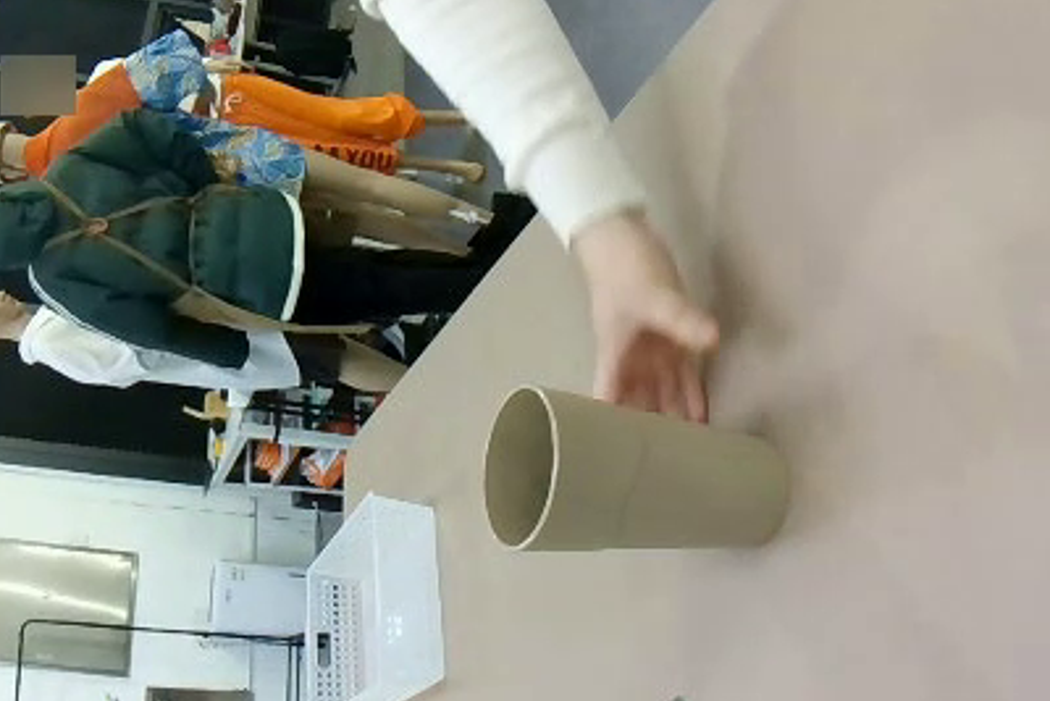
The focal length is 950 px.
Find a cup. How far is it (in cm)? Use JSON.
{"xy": [633, 471], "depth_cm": 46.4}
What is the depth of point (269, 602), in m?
4.305
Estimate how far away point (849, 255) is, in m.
0.474
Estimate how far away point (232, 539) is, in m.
4.527
